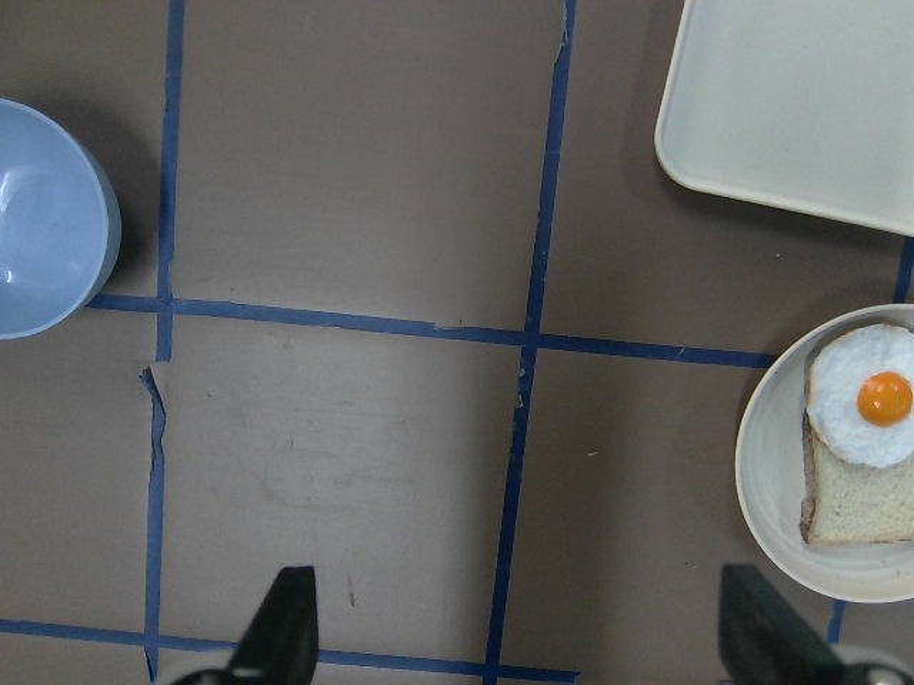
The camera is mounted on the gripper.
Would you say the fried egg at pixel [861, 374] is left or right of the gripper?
Right.
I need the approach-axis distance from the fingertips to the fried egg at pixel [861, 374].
About 257 mm.
